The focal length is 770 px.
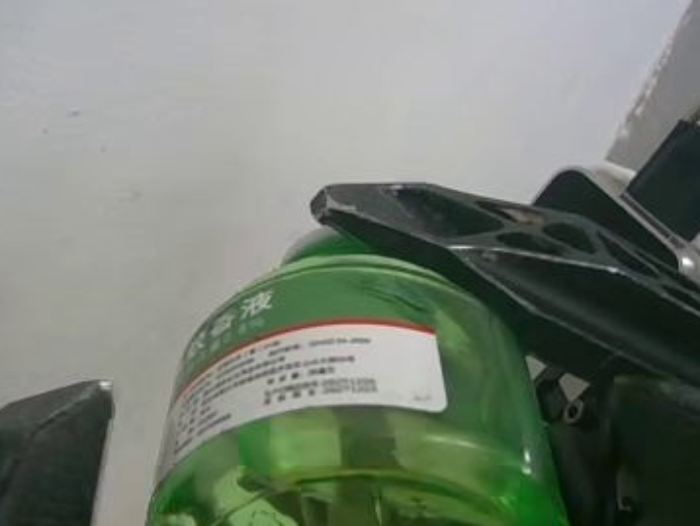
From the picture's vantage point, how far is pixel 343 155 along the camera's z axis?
0.935 ft

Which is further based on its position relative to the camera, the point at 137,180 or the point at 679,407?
the point at 137,180

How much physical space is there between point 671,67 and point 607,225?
1.744ft

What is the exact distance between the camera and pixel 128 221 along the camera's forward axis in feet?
0.680

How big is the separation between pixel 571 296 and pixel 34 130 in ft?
0.397

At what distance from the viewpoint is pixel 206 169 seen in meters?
0.225

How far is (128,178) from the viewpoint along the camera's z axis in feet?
0.658

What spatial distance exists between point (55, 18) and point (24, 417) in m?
0.107

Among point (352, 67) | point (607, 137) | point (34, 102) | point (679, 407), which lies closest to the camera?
point (679, 407)

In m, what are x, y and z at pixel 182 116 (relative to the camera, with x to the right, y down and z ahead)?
(-0.045, -0.039, 0.209)

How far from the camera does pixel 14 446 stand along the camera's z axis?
0.243 feet

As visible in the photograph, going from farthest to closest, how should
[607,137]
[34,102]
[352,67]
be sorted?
[607,137]
[352,67]
[34,102]

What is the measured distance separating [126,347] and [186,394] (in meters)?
0.141

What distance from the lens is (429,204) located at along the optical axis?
0.119m

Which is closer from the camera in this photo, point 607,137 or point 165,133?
point 165,133

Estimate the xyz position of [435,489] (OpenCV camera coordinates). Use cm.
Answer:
(0.9, 2.5, 8.3)

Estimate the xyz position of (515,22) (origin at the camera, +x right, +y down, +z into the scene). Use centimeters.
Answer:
(7.3, -10.7, 36.6)

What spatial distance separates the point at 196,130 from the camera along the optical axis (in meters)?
0.215

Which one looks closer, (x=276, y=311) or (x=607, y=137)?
(x=276, y=311)

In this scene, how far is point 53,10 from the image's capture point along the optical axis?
16.2 centimetres

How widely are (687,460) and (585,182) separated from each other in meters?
0.088

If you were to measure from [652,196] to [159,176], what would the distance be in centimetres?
12.3

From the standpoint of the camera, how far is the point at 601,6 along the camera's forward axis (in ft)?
1.482
